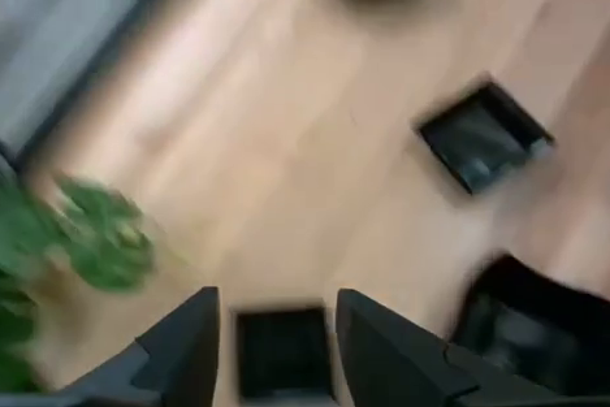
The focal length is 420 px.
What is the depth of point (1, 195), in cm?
26.9
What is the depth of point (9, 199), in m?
0.267
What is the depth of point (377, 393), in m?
0.082
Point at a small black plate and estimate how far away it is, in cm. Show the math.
Position in the image: (484, 137)
Edge pixels: (442, 163), (524, 111)
Apparent size = √((524 - 442)² + (163 - 111)²) = 97 px
Actual size ≈ 6.3 cm
Depth = focal length × actual size / apparent size = 420 × 6.3 / 97 = 27.3 cm
